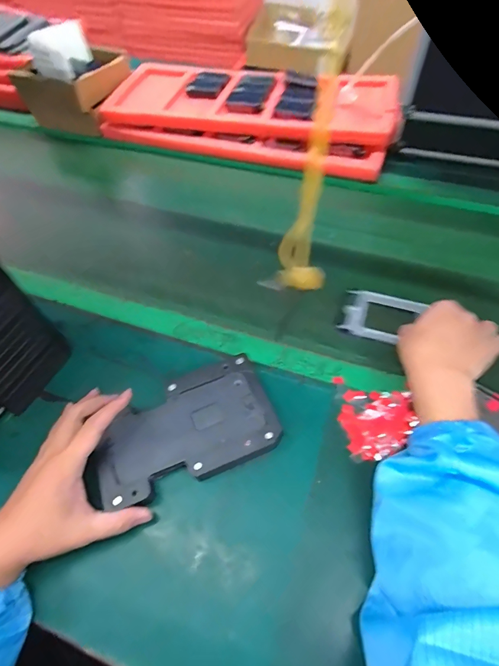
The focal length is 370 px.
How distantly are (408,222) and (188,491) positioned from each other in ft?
1.770

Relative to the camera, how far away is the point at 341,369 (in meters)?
0.453

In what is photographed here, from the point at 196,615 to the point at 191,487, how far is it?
109mm

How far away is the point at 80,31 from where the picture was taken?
32.04 inches

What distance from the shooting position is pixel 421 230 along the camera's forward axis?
2.041ft

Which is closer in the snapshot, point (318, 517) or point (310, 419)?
point (318, 517)

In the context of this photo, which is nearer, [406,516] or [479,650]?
[479,650]

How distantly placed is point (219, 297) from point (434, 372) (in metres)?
0.303

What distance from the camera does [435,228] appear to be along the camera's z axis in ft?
2.056

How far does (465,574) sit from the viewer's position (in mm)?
264

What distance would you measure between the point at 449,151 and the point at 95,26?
81.52 inches

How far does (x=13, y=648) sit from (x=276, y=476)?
10.51 inches

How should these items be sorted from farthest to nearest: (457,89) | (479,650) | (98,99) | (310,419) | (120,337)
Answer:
(98,99)
(457,89)
(120,337)
(310,419)
(479,650)

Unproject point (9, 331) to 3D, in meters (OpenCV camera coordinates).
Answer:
(-0.252, -0.002, 0.391)

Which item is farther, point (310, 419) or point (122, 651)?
point (310, 419)

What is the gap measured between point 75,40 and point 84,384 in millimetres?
805

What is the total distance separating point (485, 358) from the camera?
0.388m

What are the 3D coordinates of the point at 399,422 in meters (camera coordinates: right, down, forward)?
(0.158, 0.094, 0.393)

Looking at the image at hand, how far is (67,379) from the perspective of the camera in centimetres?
47.9

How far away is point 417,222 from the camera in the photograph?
24.84 inches

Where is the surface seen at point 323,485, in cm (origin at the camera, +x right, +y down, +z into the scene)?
(7.4, 15.4, 37.6)

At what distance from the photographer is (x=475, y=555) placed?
0.268 m

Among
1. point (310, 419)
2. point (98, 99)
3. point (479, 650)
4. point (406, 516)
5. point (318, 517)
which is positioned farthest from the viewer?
point (98, 99)
